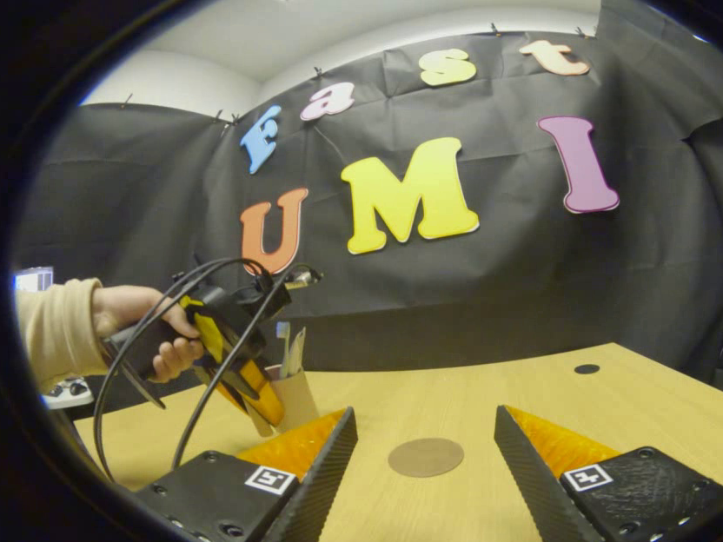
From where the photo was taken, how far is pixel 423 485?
0.208m

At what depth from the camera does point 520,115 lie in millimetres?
545

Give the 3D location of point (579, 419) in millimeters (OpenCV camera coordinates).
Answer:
(278, 228, 235)

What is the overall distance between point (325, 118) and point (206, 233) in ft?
2.304

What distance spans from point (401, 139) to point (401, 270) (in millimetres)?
435

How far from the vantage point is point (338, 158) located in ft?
2.706

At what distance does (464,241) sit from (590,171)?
0.366m

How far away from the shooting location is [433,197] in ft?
2.148

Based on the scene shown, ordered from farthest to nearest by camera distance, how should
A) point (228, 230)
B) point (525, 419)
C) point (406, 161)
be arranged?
1. point (228, 230)
2. point (406, 161)
3. point (525, 419)

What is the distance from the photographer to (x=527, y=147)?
52.6 centimetres

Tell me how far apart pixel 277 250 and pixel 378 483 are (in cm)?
80.6

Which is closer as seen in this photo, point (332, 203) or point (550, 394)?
point (550, 394)

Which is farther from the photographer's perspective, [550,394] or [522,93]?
[522,93]

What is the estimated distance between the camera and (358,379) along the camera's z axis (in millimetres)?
658

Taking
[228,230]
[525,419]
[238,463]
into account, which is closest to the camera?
[238,463]

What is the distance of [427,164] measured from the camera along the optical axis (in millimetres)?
667

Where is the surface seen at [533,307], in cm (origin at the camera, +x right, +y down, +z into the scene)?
(37.6, 9.1, 52.9)

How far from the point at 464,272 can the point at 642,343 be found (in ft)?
1.654

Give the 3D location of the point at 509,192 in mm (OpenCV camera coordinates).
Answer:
(326, -213, 550)

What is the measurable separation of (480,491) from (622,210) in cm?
66.6

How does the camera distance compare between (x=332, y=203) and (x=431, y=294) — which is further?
(x=332, y=203)

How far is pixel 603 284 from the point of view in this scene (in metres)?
0.439

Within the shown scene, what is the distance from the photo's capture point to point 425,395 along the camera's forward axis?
47.5 centimetres
